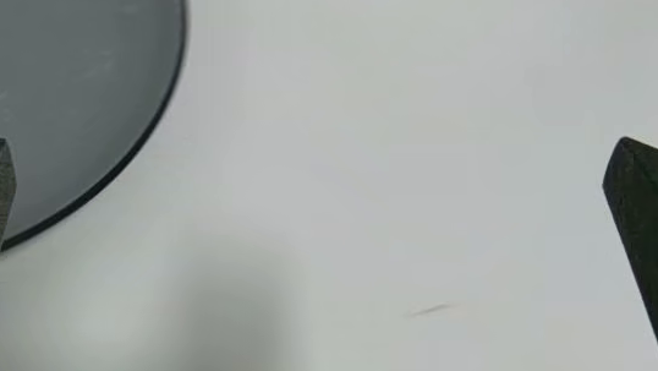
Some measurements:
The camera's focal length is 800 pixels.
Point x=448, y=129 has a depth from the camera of thirty-two centimetres.
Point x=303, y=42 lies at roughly thirty-two centimetres from the camera.
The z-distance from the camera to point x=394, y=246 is twenty-eight centimetres.
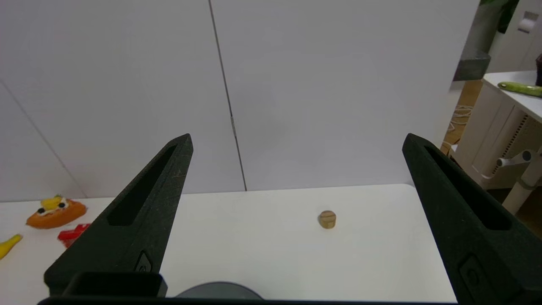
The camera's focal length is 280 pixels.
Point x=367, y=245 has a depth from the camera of fifty-two centimetres.
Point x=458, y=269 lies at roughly eight centimetres from the camera.
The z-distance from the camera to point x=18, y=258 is fifty-five centimetres.
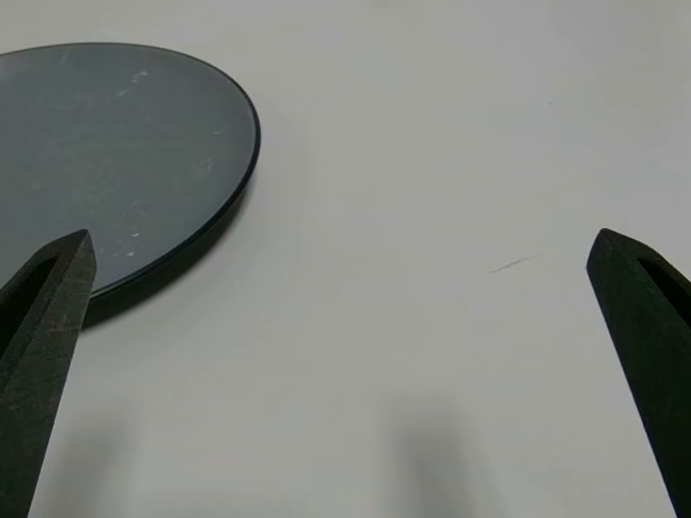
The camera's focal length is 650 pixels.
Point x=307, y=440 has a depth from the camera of twenty centimetres.
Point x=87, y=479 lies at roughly nineteen centimetres from the camera.
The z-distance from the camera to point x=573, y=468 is twenty centimetres.
